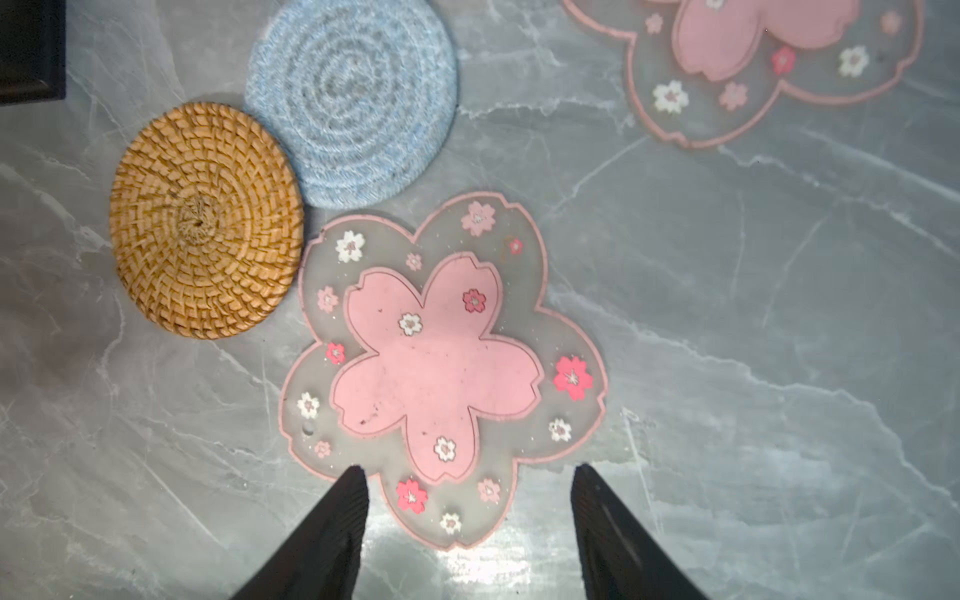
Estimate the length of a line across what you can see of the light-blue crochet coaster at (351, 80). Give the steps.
Actual span ≈ 10.5 cm
Opposite edges: (245, 104), (455, 104)
Span in the image = 455 - 245 = 210 px
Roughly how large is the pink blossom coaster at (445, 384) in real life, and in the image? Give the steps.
Actual span ≈ 15.1 cm
Opposite edges: (314, 472), (543, 246)
Span in the image = sqrt((543 - 314)^2 + (472 - 246)^2) = 322 px
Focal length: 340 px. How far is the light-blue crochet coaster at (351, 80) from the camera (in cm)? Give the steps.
Distance = focal length * actual span / span in the image = 340 * 10.5 / 210 = 17.0 cm
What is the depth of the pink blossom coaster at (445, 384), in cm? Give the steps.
Distance = focal length * actual span / span in the image = 340 * 15.1 / 322 = 15.9 cm
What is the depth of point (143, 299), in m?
0.169
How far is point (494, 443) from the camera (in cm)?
15.7
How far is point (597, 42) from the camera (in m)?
0.155
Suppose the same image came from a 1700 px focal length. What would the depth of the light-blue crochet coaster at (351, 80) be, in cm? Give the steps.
Distance = focal length * actual span / span in the image = 1700 * 10.5 / 210 = 85.0 cm
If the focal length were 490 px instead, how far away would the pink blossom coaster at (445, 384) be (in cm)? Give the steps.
Distance = focal length * actual span / span in the image = 490 * 15.1 / 322 = 23.0 cm
